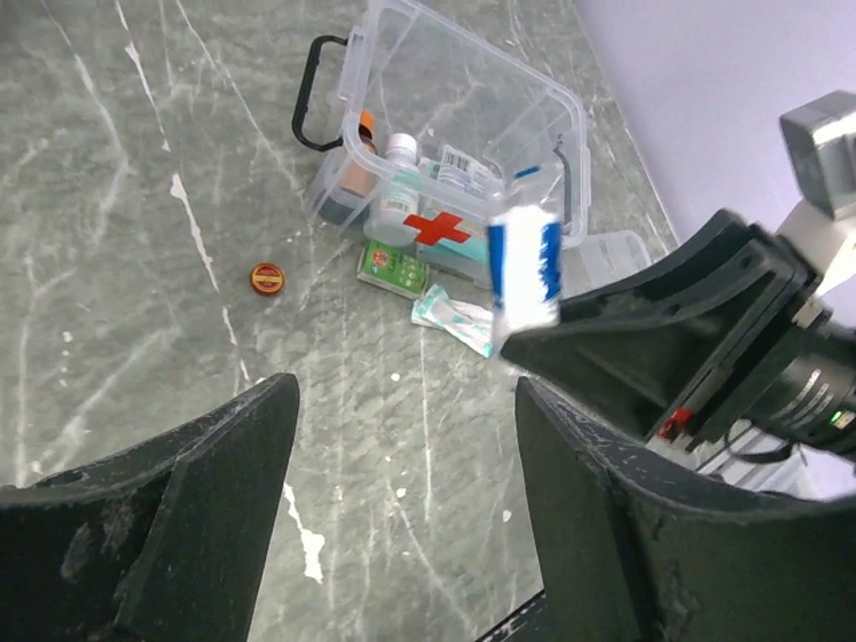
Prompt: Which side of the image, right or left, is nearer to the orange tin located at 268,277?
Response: left

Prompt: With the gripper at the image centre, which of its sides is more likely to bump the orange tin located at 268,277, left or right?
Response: left

